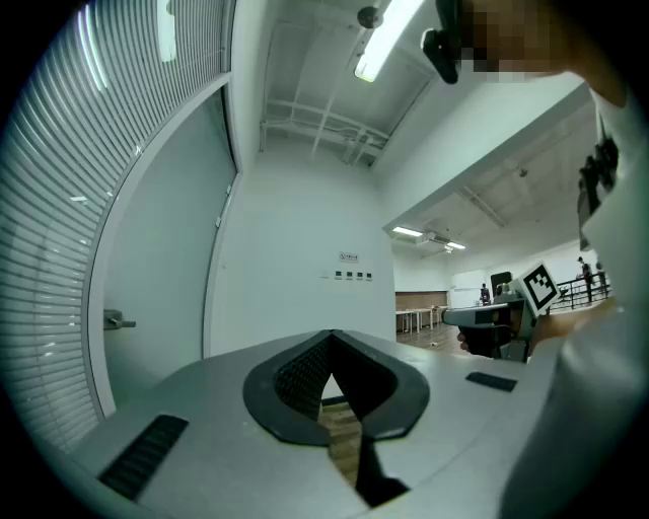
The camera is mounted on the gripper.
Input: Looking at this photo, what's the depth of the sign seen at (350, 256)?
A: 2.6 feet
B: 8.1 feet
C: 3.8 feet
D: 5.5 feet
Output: D
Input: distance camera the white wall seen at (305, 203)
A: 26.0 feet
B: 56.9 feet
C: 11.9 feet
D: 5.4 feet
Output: D
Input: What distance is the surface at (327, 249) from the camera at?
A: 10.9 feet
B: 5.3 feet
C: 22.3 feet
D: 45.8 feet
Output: B
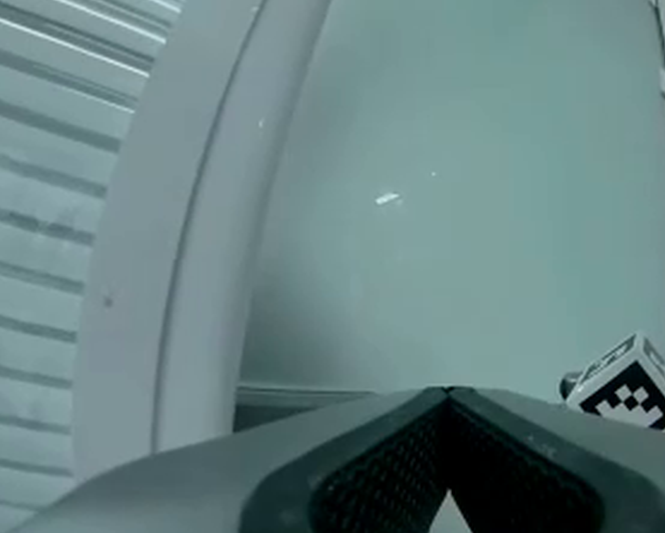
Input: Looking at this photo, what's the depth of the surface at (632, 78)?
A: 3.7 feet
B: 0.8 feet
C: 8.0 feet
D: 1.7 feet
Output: D
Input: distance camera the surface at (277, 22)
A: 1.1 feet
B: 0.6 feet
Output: B
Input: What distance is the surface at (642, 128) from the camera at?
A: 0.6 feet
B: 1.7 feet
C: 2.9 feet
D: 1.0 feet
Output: B
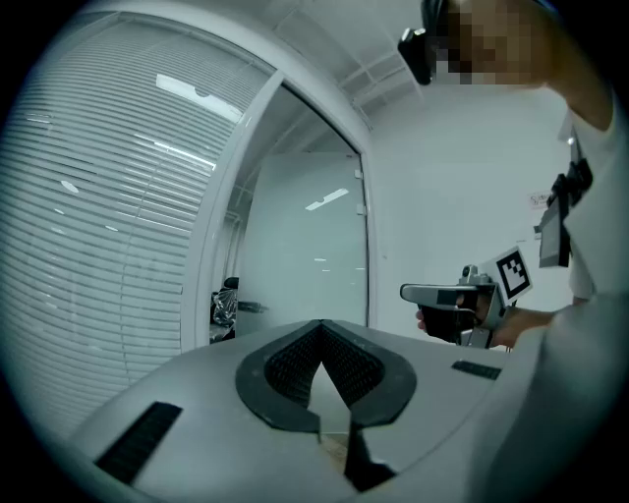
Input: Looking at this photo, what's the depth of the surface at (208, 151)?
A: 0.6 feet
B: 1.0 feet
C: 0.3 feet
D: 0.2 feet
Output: B
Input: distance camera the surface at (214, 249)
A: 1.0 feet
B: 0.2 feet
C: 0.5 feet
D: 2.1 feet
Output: A
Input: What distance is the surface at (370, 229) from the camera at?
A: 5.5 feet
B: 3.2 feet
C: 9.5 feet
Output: B
